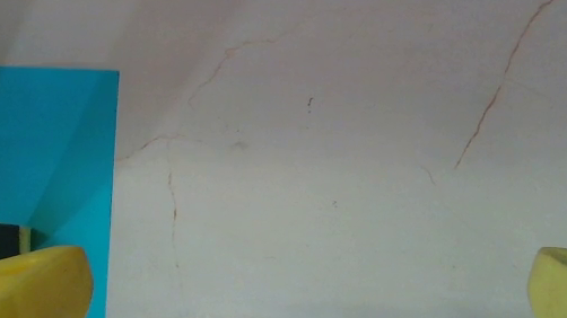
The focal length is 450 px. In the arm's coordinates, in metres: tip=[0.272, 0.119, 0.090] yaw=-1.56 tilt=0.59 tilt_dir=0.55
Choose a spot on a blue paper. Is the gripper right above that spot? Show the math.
Blue paper: pixel (28, 131)
Going straight down, the gripper lands at: (376, 207)
Error right in the image ≈ -0.182 m
Error up in the image ≈ 0.027 m
Image right, in the arm's axes = (cos(yaw), sin(yaw)) = (cos(-1.56), sin(-1.56)) = (0.011, -1.000)
Image up, in the arm's axes = (-sin(yaw), cos(yaw)) = (1.000, 0.011)
Move = error right · image right + error up · image up = -0.182 · (0.011, -1.000) + 0.027 · (1.000, 0.011) = (0.025, 0.182) m
Goal = tip + move = (0.272, 0.119) + (0.025, 0.182) = (0.297, 0.301) m
Distance to move = √(0.025² + 0.182²) = 0.184 m
Lined up (within 0.02 m)? 0.184 ≥ 0.02, so no
